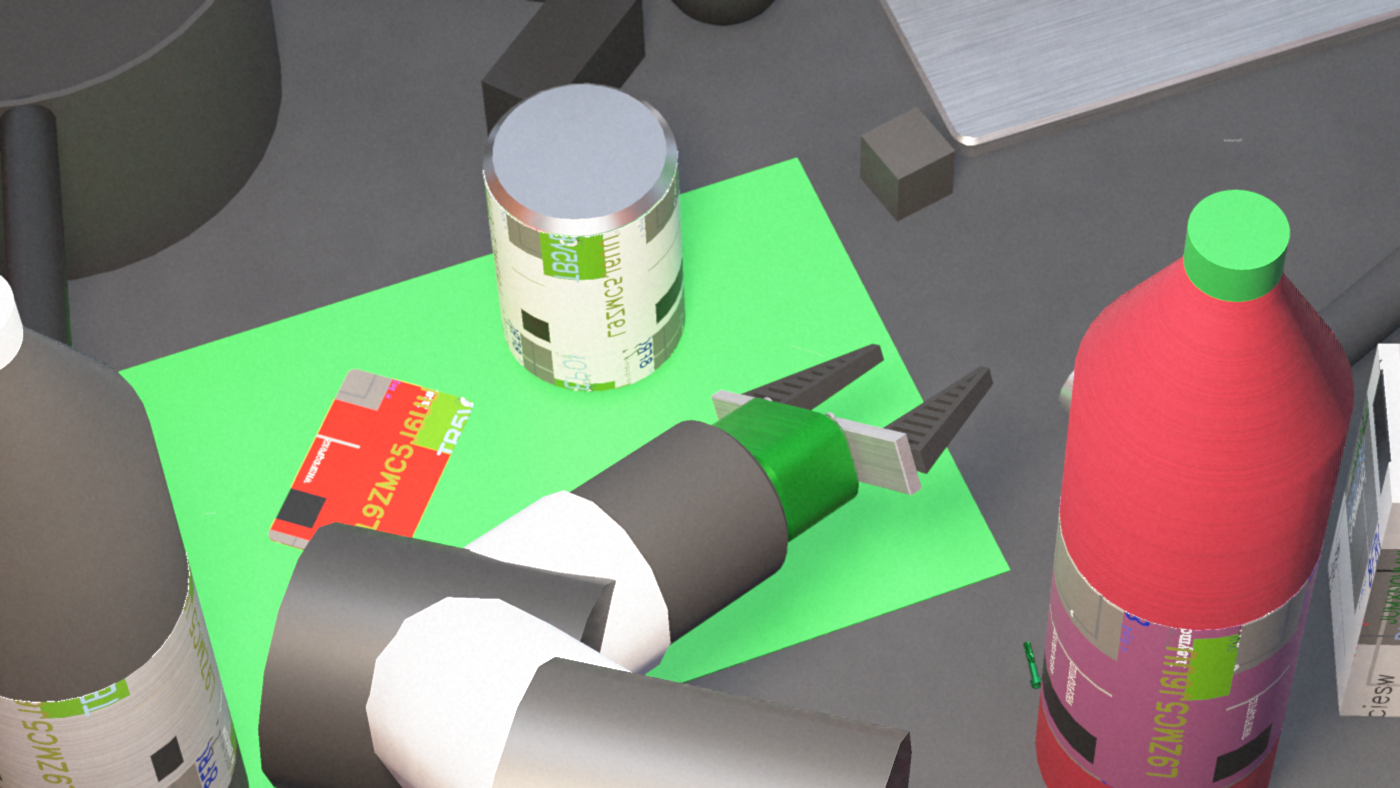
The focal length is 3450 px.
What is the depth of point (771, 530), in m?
1.185
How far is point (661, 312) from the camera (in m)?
1.352
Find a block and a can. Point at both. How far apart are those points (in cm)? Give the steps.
Block: at (907, 164), depth: about 140.6 cm
Can: at (586, 236), depth: about 129.0 cm
Difference across the image: about 13.2 cm
Depth difference = 140.6 - 129.0 = 11.6 cm
Total distance = sqrt(difference across the image^2 + depth difference^2) = sqrt(13.2^2 + 11.6^2) = 17.6 cm
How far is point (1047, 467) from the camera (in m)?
1.352
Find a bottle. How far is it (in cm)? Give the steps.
Pixel: (1191, 515)
Edge pixels: (1063, 480), (1330, 509)
Size in pixels = sqrt((1330 - 1063)^2 + (509 - 480)^2) = 269 px
True size: about 8.6 cm
Depth = focal length * true size / size in pixels = 3450 * 8.6 / 269 = 110.3 cm
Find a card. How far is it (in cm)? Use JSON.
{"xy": [373, 459], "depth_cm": 136.1}
